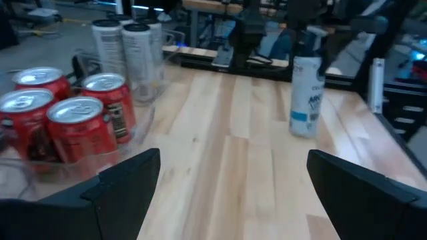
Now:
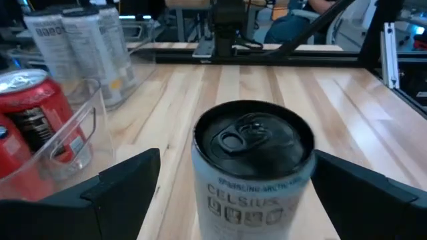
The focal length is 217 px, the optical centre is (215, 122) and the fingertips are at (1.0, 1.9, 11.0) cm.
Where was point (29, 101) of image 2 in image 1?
[114, 98]
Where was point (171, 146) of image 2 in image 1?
[197, 139]
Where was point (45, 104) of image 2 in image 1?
[123, 100]
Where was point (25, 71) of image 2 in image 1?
[105, 73]
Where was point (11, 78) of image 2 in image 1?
[99, 79]
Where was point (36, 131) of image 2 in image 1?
[114, 118]
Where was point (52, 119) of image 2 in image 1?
[124, 111]
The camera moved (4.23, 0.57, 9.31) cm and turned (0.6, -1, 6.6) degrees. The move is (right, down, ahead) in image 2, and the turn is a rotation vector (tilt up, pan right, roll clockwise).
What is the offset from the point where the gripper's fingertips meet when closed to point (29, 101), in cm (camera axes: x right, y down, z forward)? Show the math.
Match in image 1: (114, 98)
Lens distortion: small
Without the rotation = (114, 98) rotated by (-0.6, 1, -6.6) degrees = (117, 112)
Disparity in x = 117 - 29 = 88 px
Pixels from centre = 117 - 215 = -98 px
Depth = (focal length × move right - pixels from centre × move ahead) / disparity = (217 × 4.23 - (-98) × 9.31) / 88 = (917.91 - (-912.38)) / 88 = 1830.29 / 88 = 20.8 cm
Right of the camera ≈ -18.1 cm
Down from the camera ≈ -2.0 cm
From the fingertips = (right, down, depth) - fingertips = (-18.1, -2.0, 20.8) - (1.0, 1.9, 11.0) = (-19.1, -3.9, 9.8) cm
If I closed now, would that point be between the fingertips? no
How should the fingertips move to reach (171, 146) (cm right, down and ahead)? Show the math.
Match in image 1: (197, 139)
Lens distortion: small
Without the rotation = (197, 139) rotated by (-0.6, 1, -6.6) degrees = (203, 143)
Disparity in x = 203 - 171 = 32 px
Pixels from centre = 203 - 215 = -12 px
Depth = (focal length × move right - pixels from centre × move ahead) / disparity = (217 × 4.23 - (-12) × 9.31) / 32 = (917.91 - (-111.72)) / 32 = 1029.63 / 32 = 32.2 cm
Right of the camera = (x - centre x) × depth / focal length = (171 - 215) × 32.2 / 217 = -6.5 cm
Down from the camera = (y - centre y) × depth / focal length = (146 - 122) × 32.2 / 217 = 3.6 cm
From the fingertips = (right, down, depth) - fingertips = (-6.5, 3.6, 32.2) - (1.0, 1.9, 11.0) = (-7.5, 1.7, 21.2) cm
If I closed now, would that point be between the fingertips? no
